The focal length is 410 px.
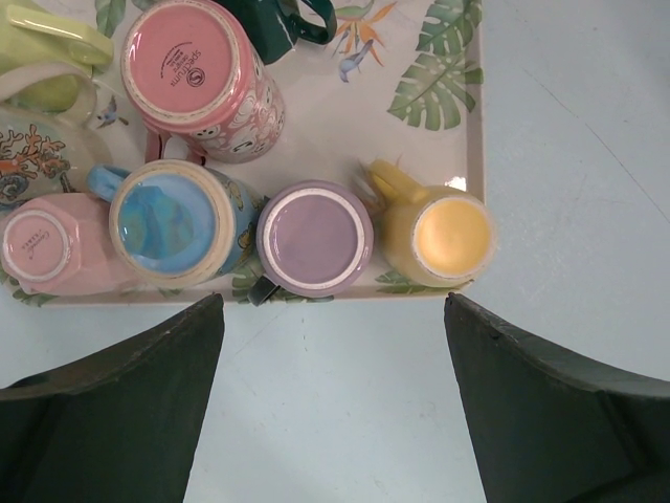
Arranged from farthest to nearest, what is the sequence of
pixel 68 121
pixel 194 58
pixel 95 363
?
1. pixel 68 121
2. pixel 194 58
3. pixel 95 363

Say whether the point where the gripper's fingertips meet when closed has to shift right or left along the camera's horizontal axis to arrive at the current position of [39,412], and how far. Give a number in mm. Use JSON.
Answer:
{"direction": "left", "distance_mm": 42}

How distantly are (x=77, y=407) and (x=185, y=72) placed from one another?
9.44 inches

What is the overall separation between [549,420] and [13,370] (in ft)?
1.584

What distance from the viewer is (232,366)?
384 millimetres

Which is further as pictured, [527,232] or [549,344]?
[527,232]

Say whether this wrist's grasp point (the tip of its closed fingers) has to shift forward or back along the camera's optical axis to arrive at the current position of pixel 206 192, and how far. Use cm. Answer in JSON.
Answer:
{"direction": "forward", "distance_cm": 10.7}

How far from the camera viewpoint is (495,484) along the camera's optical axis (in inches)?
4.09

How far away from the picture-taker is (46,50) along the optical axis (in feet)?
1.057

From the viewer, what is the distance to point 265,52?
13.60 inches

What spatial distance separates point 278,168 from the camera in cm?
36.8

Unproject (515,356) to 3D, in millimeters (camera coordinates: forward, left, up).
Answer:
(90, -39, -23)

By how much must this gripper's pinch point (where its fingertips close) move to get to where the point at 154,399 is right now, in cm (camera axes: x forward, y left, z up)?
(-5.5, 4.1, -1.6)

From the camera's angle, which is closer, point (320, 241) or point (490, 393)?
point (490, 393)

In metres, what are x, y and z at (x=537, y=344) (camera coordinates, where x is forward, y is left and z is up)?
(0.096, -0.047, -0.021)

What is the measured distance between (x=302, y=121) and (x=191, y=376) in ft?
0.962

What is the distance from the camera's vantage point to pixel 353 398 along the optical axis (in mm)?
380

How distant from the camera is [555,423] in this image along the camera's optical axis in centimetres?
7.4

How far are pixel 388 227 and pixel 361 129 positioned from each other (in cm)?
10.4

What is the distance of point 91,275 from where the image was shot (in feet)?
0.926

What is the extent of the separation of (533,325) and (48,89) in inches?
18.05

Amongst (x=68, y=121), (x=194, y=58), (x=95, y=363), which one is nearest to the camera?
(x=95, y=363)

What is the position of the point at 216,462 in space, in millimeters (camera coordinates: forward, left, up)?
(389, 117, -199)

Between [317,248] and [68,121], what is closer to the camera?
[317,248]

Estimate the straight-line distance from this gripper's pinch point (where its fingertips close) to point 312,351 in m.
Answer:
0.243

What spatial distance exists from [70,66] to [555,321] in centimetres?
46.5

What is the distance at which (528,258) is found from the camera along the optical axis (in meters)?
0.368
